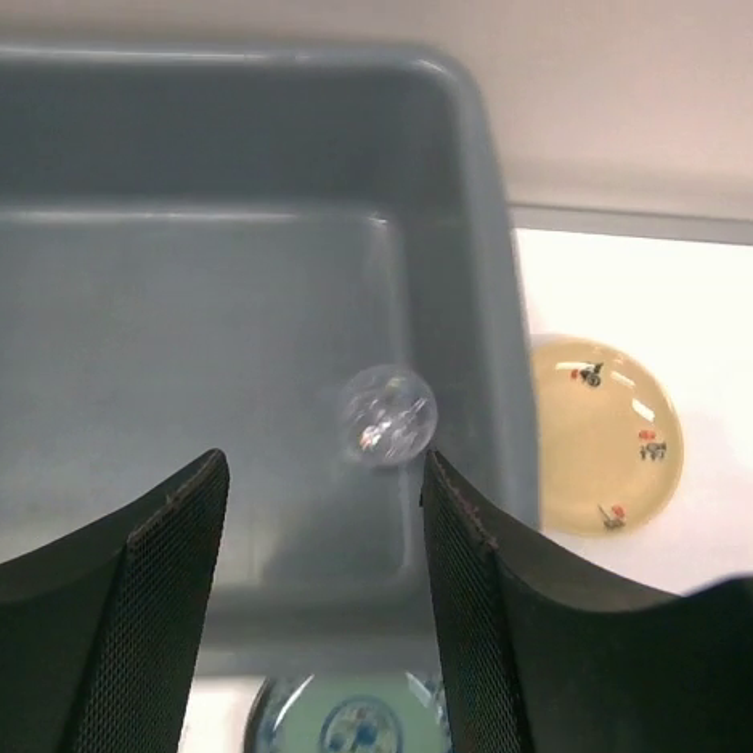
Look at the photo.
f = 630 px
[request] How far past the fingertips, in the pointing direction, is the plate at (x=612, y=450), in cm? No need to be exact. Number only.
[reply] 19
[request] How far past the fingertips, in the pointing direction, is the large grey rectangular plastic bin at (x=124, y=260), in cm? No need to be exact. Number only.
[reply] 31
[request] In order to align with the plate at (x=612, y=450), should the arm translate left or right?
[reply] right
[request] how far is the large grey rectangular plastic bin off the gripper centerline, left or right, in cm? No need to be exact. Number only. Count right as positive.
[reply] -17
